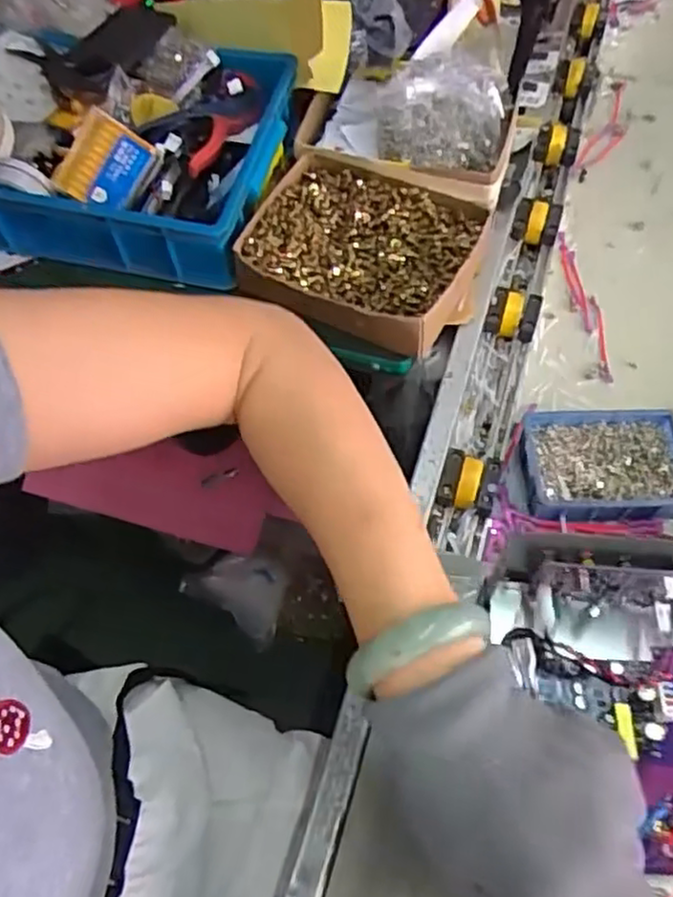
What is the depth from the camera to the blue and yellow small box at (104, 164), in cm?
69.2
